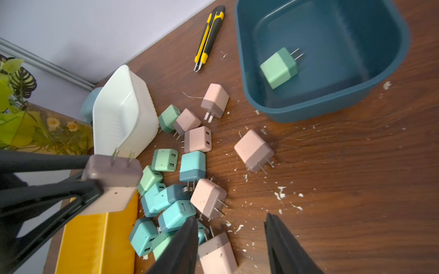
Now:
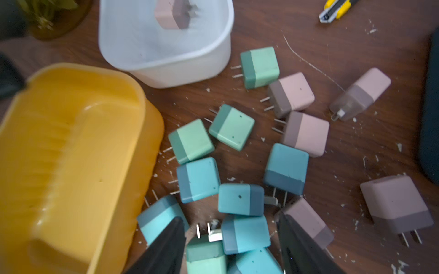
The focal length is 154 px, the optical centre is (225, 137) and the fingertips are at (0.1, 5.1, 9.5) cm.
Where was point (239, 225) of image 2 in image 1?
[165, 213]
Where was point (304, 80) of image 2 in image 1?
[187, 111]
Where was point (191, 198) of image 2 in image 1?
[149, 212]
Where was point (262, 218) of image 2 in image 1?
[175, 202]
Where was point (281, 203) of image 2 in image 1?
[192, 188]
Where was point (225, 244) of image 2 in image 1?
[160, 227]
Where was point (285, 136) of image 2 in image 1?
[185, 148]
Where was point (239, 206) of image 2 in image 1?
[163, 201]
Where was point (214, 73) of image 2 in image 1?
[152, 135]
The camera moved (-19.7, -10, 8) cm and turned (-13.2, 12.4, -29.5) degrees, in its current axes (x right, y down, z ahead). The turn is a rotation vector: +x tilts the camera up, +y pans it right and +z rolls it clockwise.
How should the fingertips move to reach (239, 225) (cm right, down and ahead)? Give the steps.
Match in image 1: (165, 213)
Lens distortion: small
Corrected for the turn = (165, 213) rotated by (13.2, -12.4, 29.5) degrees = (105, 132)
Parallax in x = 105 − 239 = -134 px
Pixels from centre = 105 − 225 = -120 px
Depth = (focal length × move right − pixels from centre × move ahead) / parallax = (154 × (-19.7) − (-120) × 8) / (-134) = (-3033.8 − (-960)) / (-134) = -2073.8 / (-134) = 15.5 cm
Right of the camera ≈ 1.3 cm
Down from the camera ≈ 8.3 cm
Offset = (right, down, depth) − fingertips = (1.3, 8.3, 15.5) − (0.1, 5.1, 9.5) = (1.2, 3.2, 6.0) cm
Between the fingers? no
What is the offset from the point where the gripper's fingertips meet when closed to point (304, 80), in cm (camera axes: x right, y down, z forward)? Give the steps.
Match in image 1: (187, 111)
Lens distortion: small
Corrected for the turn = (187, 111) rotated by (13.2, -12.4, 29.5) degrees = (177, 43)
Parallax in x = 177 − 304 = -127 px
Pixels from centre = 177 − 225 = -48 px
Depth = (focal length × move right − pixels from centre × move ahead) / parallax = (154 × (-19.7) − (-48) × 8) / (-127) = (-3033.8 − (-384)) / (-127) = -2649.8 / (-127) = 20.9 cm
Right of the camera ≈ 10.6 cm
Down from the camera ≈ -7.2 cm
Offset = (right, down, depth) − fingertips = (10.6, -7.2, 20.9) − (0.1, 5.1, 9.5) = (10.5, -12.3, 11.4) cm
Between the fingers? no
